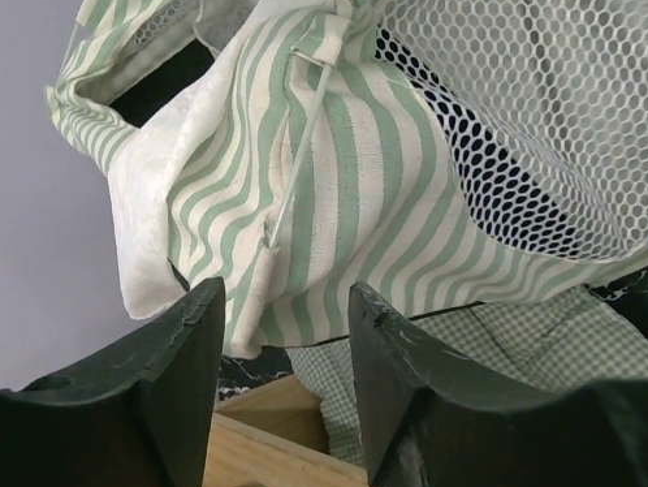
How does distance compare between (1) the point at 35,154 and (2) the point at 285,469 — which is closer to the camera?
(2) the point at 285,469

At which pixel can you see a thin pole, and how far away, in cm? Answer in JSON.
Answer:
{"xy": [302, 146], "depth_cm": 19.4}

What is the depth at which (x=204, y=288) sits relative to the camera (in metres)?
0.133

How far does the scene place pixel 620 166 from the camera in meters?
0.274

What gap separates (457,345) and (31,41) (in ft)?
2.002

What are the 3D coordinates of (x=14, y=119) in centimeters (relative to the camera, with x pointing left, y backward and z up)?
(38.0, -59.2, 15.3)

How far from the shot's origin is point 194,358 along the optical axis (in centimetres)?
10.4

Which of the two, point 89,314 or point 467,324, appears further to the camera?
point 89,314

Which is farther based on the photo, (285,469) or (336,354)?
(336,354)

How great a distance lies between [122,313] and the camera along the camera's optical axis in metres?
0.709

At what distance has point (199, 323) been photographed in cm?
10.8

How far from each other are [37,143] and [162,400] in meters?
0.648

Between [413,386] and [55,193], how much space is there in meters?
0.669

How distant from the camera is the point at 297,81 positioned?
7.57 inches

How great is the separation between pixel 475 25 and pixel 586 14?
5.3cm

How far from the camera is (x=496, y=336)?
1.367 ft

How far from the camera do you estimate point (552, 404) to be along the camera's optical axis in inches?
1.61

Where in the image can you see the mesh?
[562, 81]

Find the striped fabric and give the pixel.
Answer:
(315,172)

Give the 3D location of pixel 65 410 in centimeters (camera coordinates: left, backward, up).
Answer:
(2.4, -4.6, -1.6)
